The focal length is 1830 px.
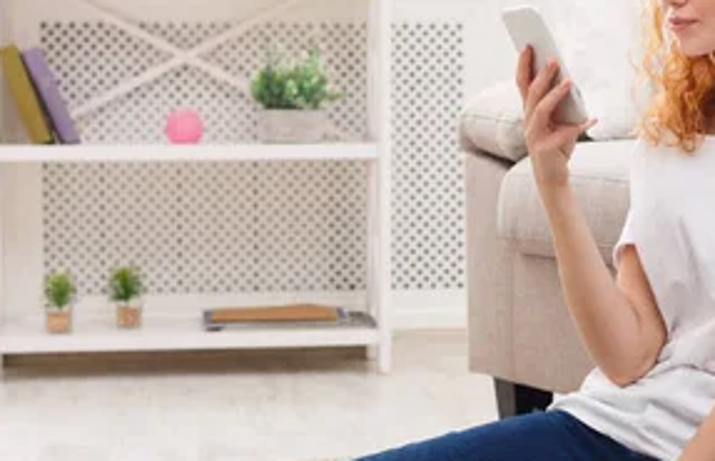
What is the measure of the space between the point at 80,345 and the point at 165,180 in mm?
635

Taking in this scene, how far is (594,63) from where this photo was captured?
113 inches

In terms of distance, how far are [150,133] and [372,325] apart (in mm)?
781

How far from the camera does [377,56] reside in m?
3.91

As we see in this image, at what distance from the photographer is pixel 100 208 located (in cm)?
429

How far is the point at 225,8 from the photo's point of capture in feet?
14.0

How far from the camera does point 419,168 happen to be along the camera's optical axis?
4.37 metres

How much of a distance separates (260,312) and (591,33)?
1.30m

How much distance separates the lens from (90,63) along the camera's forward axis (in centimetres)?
428

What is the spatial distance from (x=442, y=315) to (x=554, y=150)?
2627 millimetres

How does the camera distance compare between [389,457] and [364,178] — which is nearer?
[389,457]

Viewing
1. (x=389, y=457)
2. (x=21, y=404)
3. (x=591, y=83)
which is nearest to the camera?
(x=389, y=457)

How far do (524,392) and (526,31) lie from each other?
1203 mm

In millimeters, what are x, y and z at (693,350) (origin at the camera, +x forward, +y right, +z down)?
(1805, 334, 119)

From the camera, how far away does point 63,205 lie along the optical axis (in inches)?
169

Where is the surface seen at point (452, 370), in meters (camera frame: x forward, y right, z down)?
(3.84, 0.20, 0.29)

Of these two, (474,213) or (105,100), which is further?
(105,100)

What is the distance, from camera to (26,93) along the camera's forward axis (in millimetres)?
3912

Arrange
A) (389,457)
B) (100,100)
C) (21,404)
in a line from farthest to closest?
(100,100) → (21,404) → (389,457)

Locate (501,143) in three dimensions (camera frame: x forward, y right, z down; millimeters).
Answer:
(2822, 223, -135)

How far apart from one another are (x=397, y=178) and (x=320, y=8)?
44 cm

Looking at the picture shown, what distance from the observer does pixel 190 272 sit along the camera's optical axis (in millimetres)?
4328
